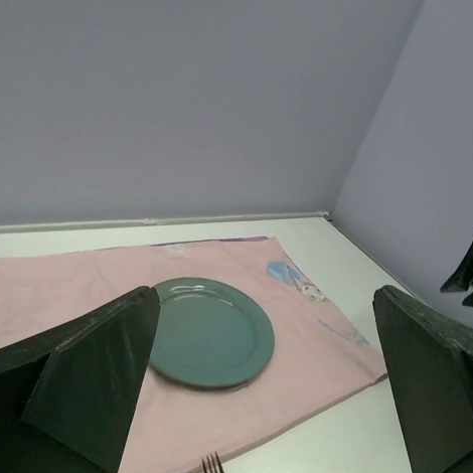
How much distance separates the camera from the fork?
44.3cm
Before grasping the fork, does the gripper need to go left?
yep
